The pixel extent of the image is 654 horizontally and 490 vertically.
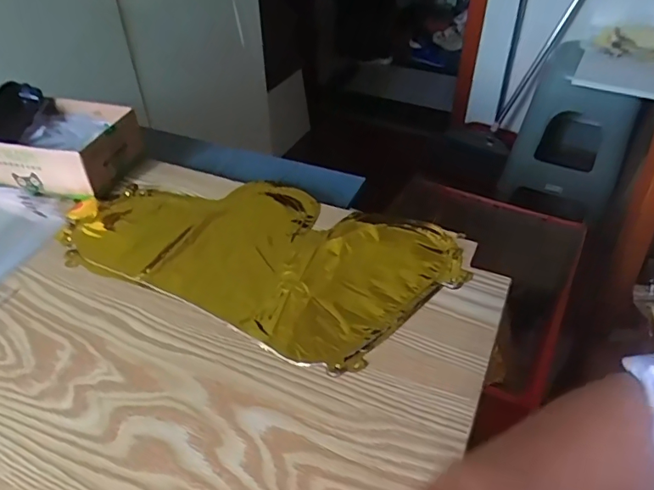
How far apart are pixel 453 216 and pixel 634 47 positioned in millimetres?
1893

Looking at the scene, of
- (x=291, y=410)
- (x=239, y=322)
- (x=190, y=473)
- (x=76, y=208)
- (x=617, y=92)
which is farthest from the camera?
(x=617, y=92)

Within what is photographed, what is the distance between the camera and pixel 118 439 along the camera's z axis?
38.6 cm

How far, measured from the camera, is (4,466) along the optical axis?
37.1 cm

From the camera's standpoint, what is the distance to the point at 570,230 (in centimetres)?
99.6

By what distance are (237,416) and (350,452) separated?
0.314ft

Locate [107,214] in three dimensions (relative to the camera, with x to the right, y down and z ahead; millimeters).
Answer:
(-267, -36, 601)

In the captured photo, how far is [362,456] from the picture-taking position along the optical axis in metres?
0.372

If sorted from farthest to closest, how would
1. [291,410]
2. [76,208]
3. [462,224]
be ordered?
[462,224]
[76,208]
[291,410]

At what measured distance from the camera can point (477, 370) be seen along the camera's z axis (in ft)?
1.404

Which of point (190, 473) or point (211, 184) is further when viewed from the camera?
point (211, 184)

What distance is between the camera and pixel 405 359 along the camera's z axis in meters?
0.438

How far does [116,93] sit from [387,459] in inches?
39.97

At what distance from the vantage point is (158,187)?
648 mm

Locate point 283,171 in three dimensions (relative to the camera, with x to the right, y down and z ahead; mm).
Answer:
(-65, -109, 742)

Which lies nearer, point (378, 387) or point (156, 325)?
point (378, 387)

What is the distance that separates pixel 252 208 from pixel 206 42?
90.3 centimetres

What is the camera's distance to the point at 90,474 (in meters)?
0.366

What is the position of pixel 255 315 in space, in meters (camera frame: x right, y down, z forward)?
(-0.067, 0.067, 0.470)

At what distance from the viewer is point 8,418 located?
1.324 ft

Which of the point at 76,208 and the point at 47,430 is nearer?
the point at 47,430

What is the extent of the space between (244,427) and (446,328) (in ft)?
0.666

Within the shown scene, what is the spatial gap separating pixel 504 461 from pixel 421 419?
0.104 meters
